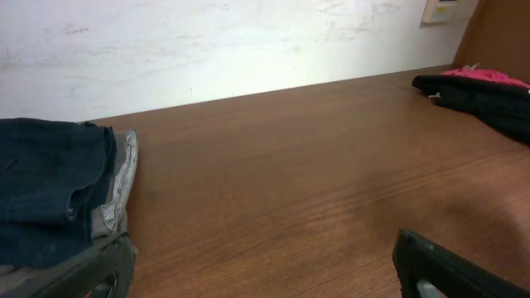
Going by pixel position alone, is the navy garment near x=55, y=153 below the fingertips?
no
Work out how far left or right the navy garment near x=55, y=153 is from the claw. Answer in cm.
26.4 to the left
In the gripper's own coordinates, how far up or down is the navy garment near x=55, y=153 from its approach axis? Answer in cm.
8.0 down
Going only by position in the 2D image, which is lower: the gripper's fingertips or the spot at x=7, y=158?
the gripper's fingertips
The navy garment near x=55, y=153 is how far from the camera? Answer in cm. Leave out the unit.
33.4
